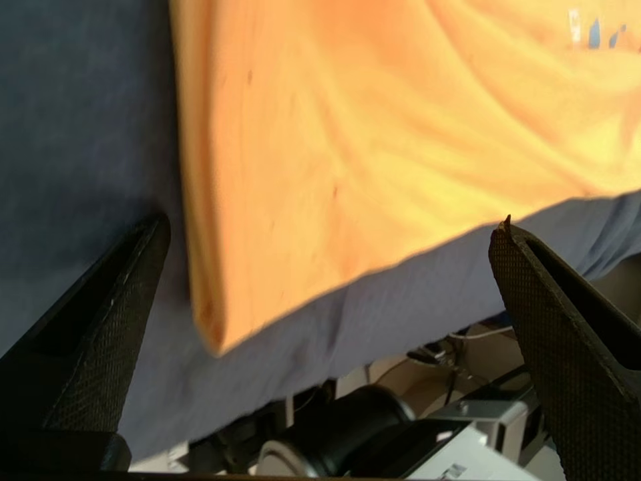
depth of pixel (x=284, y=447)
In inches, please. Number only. 18.8
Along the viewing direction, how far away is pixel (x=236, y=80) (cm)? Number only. 10.6
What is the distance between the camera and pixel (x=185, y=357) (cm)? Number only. 14.4
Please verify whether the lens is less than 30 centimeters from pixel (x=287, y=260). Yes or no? Yes.
